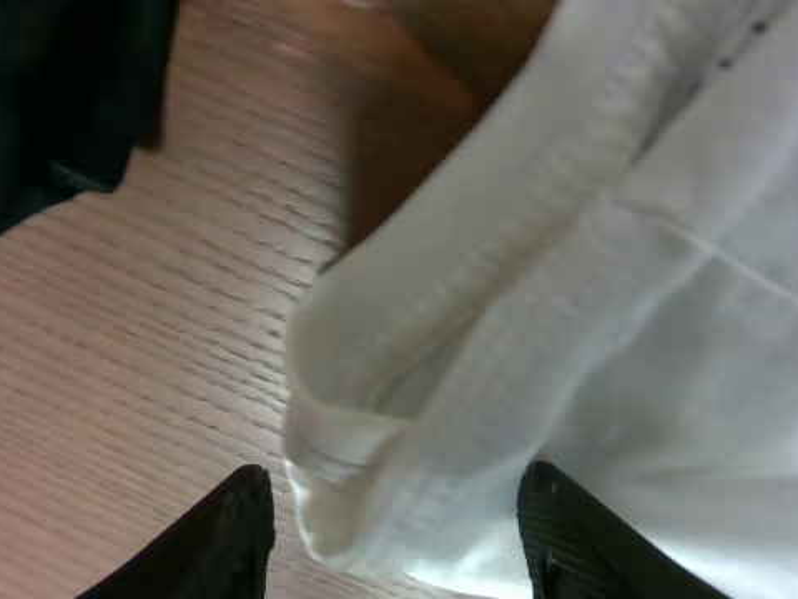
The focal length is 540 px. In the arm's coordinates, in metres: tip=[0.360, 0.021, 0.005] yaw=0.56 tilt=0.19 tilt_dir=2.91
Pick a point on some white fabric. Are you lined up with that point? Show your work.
White fabric: at (627, 306)
Where the gripper would land: (397, 466)
Offset right in the image ~ 0.038 m
Offset up in the image ~ 0.032 m
Image right, in the arm's axes = (cos(yaw), sin(yaw)) = (cos(0.56), sin(0.56)) = (0.847, 0.531)
Image up, in the arm's axes = (-sin(yaw), cos(yaw)) = (-0.531, 0.847)
Move = offset right * image right + offset up * image up = 0.038 * (0.847, 0.531) + 0.032 * (-0.531, 0.847) = (0.015, 0.047) m
Goal = tip + move = (0.360, 0.021) + (0.015, 0.047) = (0.375, 0.068) m
Length of the move = sqrt(0.015**2 + 0.047**2) = 0.049 m
Lined up (within 0.02 m)? 0.049 >= 0.02, so no
